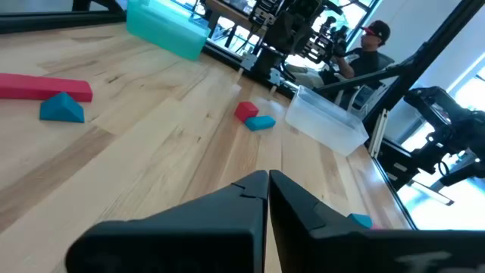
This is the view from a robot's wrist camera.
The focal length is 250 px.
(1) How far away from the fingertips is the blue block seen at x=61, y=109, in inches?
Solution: 10.5
